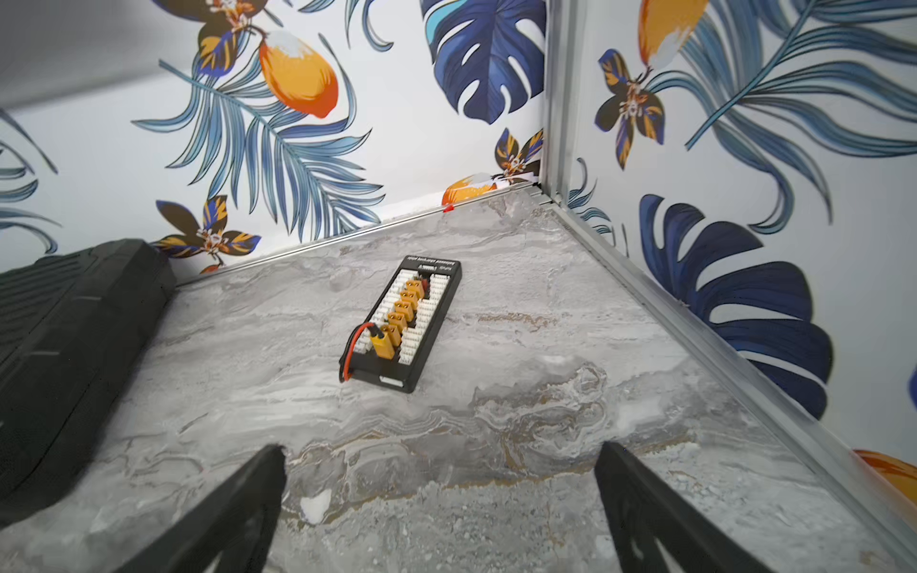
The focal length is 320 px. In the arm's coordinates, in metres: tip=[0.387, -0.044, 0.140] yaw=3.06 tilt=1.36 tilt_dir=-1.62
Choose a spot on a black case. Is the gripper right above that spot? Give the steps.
Black case: pixel (84, 303)
Spot straight below the gripper: below the image
Error right in the image ≈ -0.371 m
Error up in the image ≈ 0.187 m
Image right, in the arm's axes = (cos(yaw), sin(yaw)) = (cos(3.06), sin(3.06)) = (-0.997, 0.082)
Image up, in the arm's axes = (-sin(yaw), cos(yaw)) = (-0.082, -0.997)
Move = error right · image right + error up · image up = -0.371 · (-0.997, 0.082) + 0.187 · (-0.082, -0.997) = (0.355, -0.217) m
New position = tip + move = (0.387, -0.044) + (0.355, -0.217) = (0.742, -0.261) m
Distance to move = √(0.355² + (-0.217)²) = 0.416 m
Lined up (within 0.02 m)? 0.416 ≥ 0.02, so no
